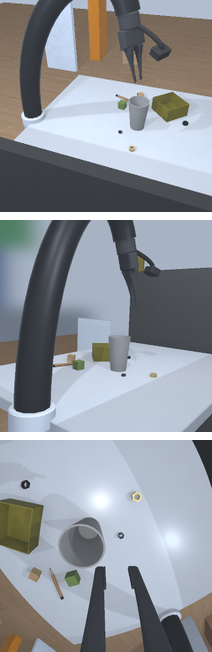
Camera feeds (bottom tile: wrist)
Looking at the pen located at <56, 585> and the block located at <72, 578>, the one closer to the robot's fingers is the block.
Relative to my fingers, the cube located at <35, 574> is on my left.
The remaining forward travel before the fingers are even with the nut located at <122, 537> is 19.9 cm.
